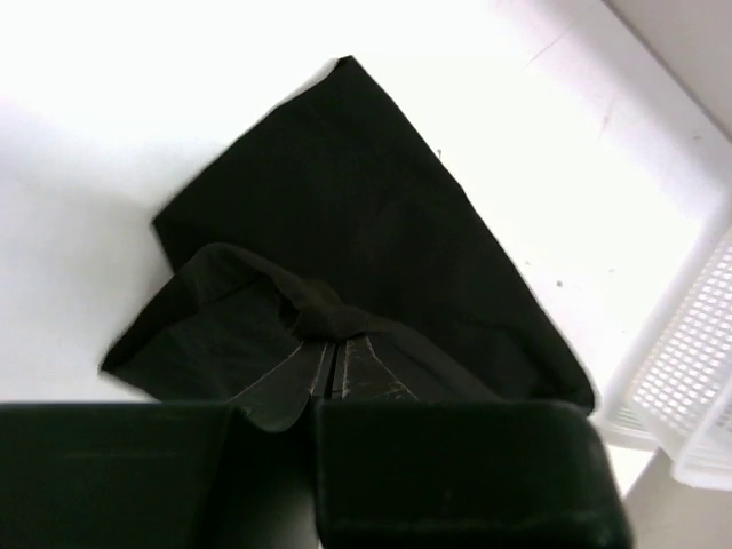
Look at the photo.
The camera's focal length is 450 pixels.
I need to know: is the surface at (254, 191) nearer the camera than the surface at (111, 82) is? Yes or no?
no
I need to know: is the surface at (613, 361) nearer the camera than the surface at (33, 329) is? Yes or no?
no
I need to know: is the surface at (621, 97) nearer the camera than the surface at (236, 247) is? Yes or no?
no
I need to know: is the shorts @ (344, 229) nearer the camera than the surface at (170, 41) is? Yes or no?
no
Estimate the distance that separates the shorts @ (344, 229) and the surface at (111, 82). Round it. Write numbers in words.
seventeen centimetres
Could you tell me how far apart the surface at (621, 97) and the surface at (236, 247) really are? Round it. Write numbers in words.
thirty-five centimetres
